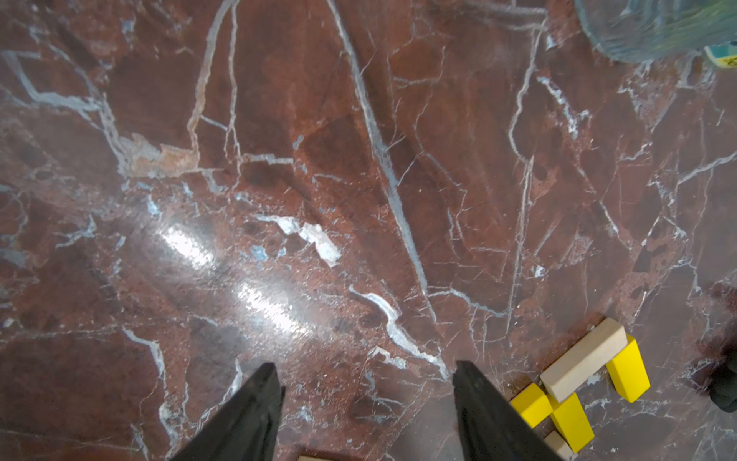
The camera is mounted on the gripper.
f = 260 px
the pale bar at 582,365 depth value: 9.7 inches
sensor-to-surface at 294,162 distance: 5.7 inches
the surface at 299,237 depth: 6.2 inches
